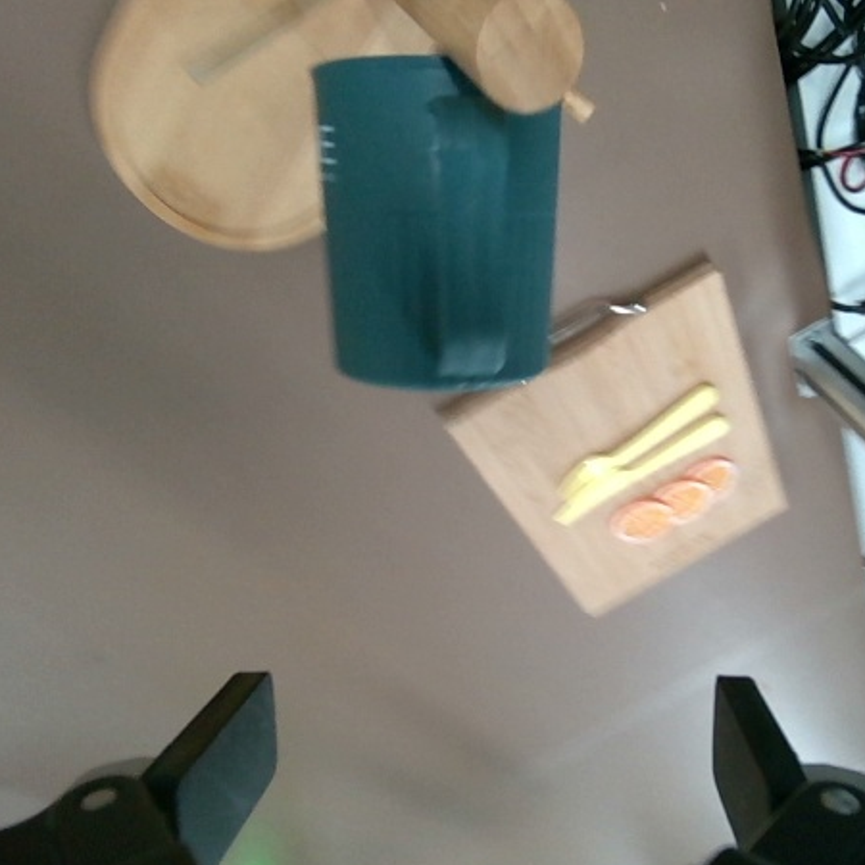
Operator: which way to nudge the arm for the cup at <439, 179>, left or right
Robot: Hmm, left.
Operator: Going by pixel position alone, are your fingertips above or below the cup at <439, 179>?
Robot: In the image, the fingertips are below the cup at <439, 179>.
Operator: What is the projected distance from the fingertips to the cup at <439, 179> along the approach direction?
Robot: Approx. 2.1 centimetres.
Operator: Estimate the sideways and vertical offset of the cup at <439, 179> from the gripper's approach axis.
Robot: It's 1.3 centimetres left and 12.1 centimetres up.
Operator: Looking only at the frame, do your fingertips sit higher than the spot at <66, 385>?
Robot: No.
